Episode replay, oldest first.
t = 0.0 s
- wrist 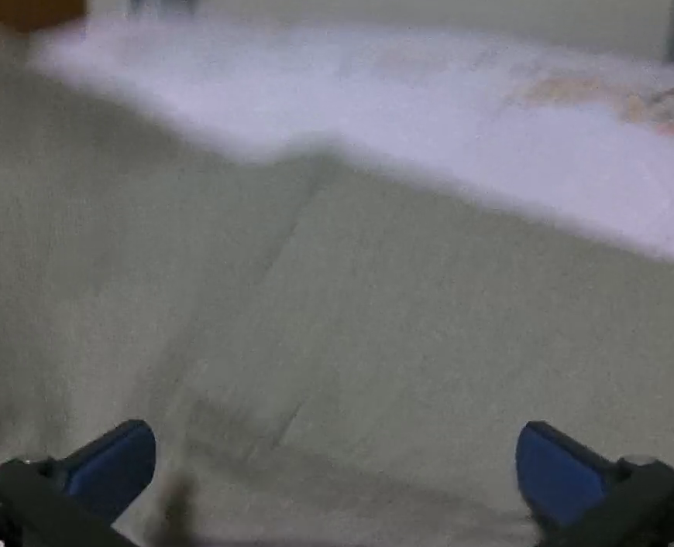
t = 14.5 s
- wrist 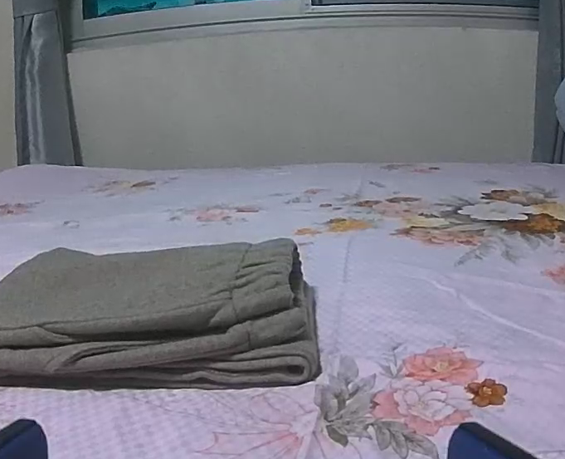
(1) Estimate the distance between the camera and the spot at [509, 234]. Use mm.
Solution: 800 mm
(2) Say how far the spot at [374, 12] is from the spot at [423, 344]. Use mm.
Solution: 1658 mm
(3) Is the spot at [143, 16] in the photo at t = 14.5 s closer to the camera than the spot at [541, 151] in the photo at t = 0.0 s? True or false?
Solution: false
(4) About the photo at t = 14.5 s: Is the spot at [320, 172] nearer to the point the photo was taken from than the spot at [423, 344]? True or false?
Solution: false
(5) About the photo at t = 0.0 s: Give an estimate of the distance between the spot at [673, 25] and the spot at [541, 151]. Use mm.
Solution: 1545 mm
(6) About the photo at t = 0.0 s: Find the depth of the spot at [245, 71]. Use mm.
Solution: 653 mm
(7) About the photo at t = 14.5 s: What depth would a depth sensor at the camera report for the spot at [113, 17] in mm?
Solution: 2040 mm
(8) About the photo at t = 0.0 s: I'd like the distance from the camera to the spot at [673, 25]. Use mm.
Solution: 1479 mm
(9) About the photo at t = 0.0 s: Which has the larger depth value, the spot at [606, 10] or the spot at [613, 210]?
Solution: the spot at [606, 10]
